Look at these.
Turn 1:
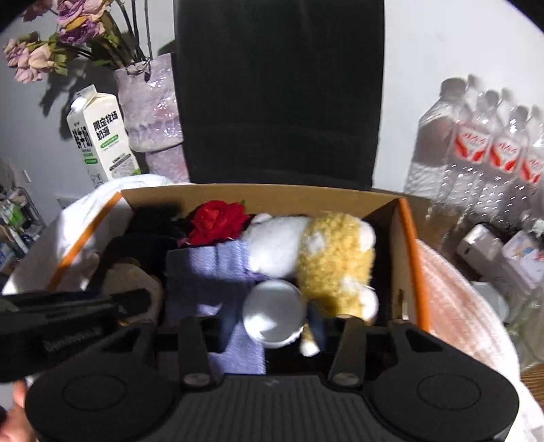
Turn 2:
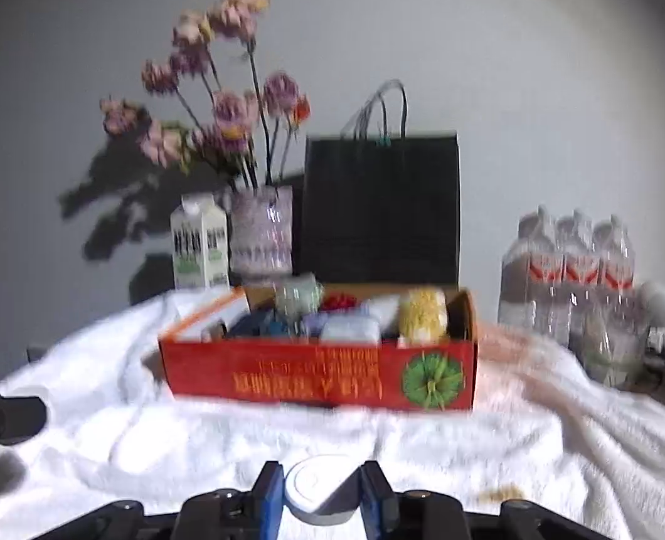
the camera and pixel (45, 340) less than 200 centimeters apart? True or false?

true

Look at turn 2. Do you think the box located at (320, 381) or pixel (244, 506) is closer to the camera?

pixel (244, 506)

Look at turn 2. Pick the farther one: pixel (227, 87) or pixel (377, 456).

pixel (227, 87)

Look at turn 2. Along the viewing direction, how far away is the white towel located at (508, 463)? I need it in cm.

about 31.2 centimeters

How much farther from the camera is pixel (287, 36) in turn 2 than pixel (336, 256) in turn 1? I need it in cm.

67.0 centimeters

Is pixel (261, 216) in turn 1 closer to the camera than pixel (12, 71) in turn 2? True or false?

true

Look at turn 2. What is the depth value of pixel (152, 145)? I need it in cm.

about 68.8 centimeters

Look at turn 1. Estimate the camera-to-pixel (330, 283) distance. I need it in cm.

about 15.9 centimeters

